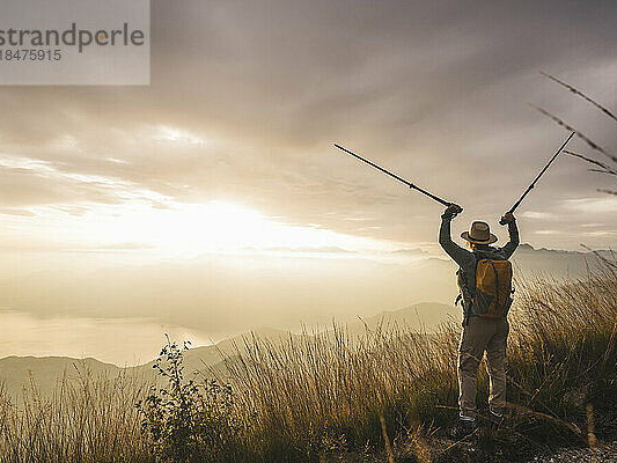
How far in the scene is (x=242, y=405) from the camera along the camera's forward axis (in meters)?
5.81

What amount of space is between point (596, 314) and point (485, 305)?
12.4 ft

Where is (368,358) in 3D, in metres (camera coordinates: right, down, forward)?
(0.88, 1.86, 6.39)

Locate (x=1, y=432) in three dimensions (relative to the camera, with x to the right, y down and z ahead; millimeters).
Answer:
(-3797, 2493, 5566)

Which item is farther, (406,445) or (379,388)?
(379,388)

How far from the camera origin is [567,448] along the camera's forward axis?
4535 millimetres

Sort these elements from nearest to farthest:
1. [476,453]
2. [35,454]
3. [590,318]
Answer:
1. [476,453]
2. [35,454]
3. [590,318]

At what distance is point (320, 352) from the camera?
6.45m

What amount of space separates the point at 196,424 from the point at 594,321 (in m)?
6.34

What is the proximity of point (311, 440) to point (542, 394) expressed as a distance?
112 inches

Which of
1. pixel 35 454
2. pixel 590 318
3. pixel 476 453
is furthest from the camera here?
pixel 590 318

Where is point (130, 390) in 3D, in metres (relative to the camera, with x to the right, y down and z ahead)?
(-2.38, 2.14, 5.96)

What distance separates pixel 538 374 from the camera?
18.4 feet

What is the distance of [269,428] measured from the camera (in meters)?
5.44

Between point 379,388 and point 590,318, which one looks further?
point 590,318

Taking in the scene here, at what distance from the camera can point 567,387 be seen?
18.2 ft

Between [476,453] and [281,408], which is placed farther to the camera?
[281,408]

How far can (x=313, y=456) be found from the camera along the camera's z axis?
498 centimetres

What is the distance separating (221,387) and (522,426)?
11.8 ft

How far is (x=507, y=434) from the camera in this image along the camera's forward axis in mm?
4764

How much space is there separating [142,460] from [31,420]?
1550 mm

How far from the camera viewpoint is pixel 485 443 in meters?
4.71

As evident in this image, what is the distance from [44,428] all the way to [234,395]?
2345 mm
